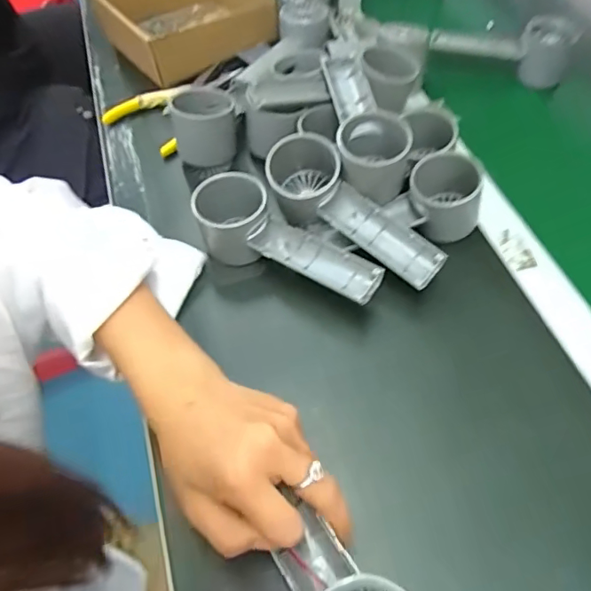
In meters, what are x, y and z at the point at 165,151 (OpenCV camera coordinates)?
(-0.124, -0.139, 0.498)

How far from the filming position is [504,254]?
41.1 cm

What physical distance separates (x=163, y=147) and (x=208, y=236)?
0.394ft

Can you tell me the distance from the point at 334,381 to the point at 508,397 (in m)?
0.131

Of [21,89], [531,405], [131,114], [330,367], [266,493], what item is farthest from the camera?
[21,89]

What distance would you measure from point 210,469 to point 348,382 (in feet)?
0.527

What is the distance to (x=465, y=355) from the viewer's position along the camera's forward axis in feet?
1.205

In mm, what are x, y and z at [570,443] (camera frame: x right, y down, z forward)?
(194, 104, 336)

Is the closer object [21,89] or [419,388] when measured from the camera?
[419,388]

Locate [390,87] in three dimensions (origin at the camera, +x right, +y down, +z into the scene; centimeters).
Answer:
(9.0, -19.6, 46.4)

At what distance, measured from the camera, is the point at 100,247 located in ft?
1.202

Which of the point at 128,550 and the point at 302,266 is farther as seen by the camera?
the point at 128,550

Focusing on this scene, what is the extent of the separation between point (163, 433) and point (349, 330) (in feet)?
0.560

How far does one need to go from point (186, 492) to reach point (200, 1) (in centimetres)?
60.5

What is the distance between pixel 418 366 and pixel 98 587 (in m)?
0.306

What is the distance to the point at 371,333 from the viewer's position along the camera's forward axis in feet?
1.277

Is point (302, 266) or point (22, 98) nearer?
point (302, 266)

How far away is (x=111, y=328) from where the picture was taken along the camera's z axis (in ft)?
1.050

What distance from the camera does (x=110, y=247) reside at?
0.370 metres

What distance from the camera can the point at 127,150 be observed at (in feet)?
1.681

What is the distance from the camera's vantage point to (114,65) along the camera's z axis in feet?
1.926

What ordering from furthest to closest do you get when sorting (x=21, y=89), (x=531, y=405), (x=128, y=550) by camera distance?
(x=21, y=89) → (x=128, y=550) → (x=531, y=405)

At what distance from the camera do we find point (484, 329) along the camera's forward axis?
0.366 metres
